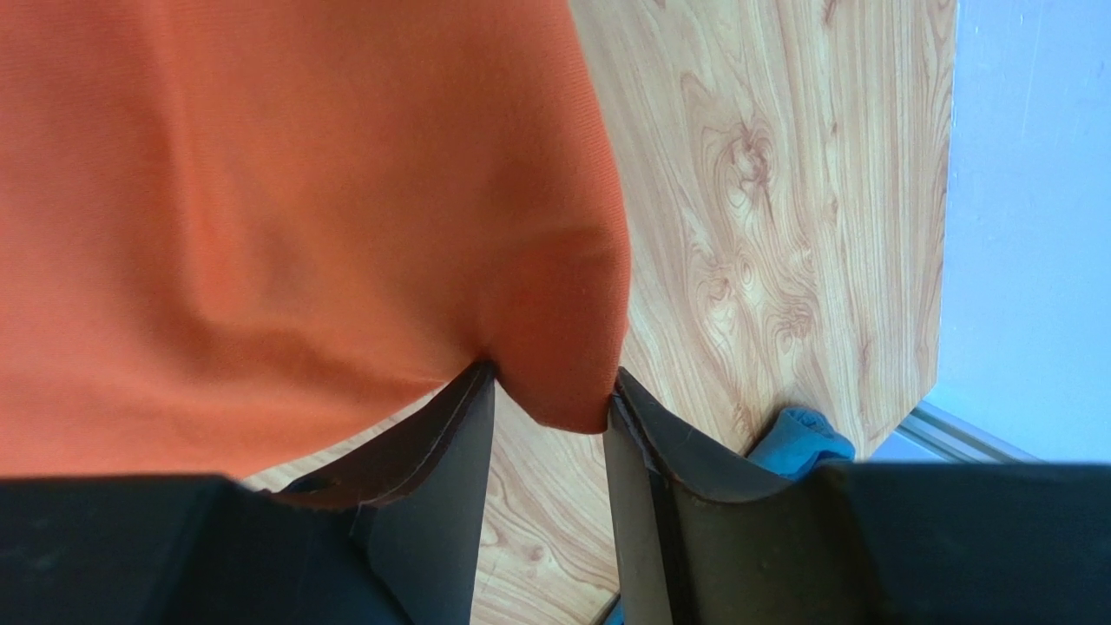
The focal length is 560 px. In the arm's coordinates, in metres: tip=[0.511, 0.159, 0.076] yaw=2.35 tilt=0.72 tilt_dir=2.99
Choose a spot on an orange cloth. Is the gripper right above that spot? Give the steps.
Orange cloth: pixel (314, 215)
Spot straight below the gripper: (546, 374)
Offset right in the image ~ -0.041 m
Offset up in the image ~ 0.041 m
Image right, in the arm's axes = (cos(yaw), sin(yaw)) = (cos(2.35), sin(2.35)) = (-0.703, 0.711)
Image up, in the arm's axes = (-sin(yaw), cos(yaw)) = (-0.711, -0.703)
Move = offset right * image right + offset up * image up = -0.041 * (-0.703, 0.711) + 0.041 * (-0.711, -0.703) = (0.000, -0.058) m
New position = tip + move = (0.511, 0.159) + (0.000, -0.058) = (0.511, 0.101) m
Length of the move = sqrt(0.000**2 + (-0.058)**2) = 0.058 m
Lined up (within 0.02 m)? 0.058 >= 0.02, so no
